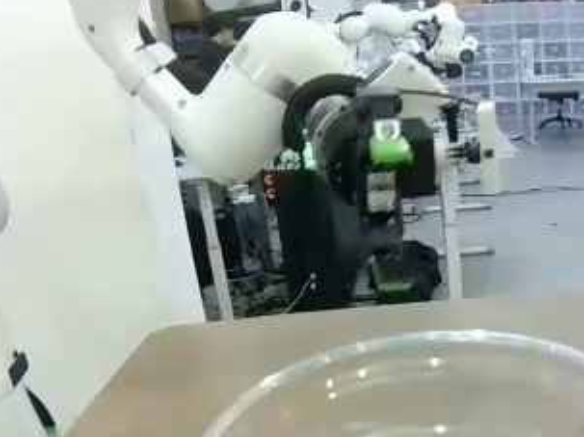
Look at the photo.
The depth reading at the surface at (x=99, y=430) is 0.7 meters.
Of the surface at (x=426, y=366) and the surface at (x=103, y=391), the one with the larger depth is the surface at (x=103, y=391).
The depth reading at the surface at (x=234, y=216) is 3.6 meters.
